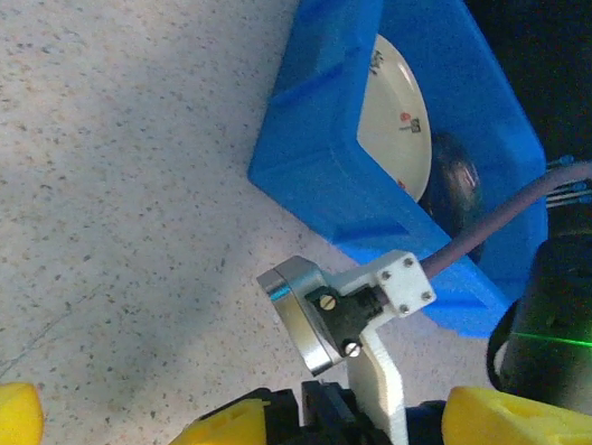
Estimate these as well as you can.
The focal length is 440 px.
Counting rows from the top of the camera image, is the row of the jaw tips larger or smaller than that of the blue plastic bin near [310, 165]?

The row number is larger for the jaw tips.

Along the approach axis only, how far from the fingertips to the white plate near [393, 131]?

0.338 metres in the pointing direction.

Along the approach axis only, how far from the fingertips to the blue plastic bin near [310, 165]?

0.193 metres in the pointing direction.

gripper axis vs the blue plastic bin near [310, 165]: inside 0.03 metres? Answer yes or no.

no

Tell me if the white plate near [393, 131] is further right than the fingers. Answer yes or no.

yes

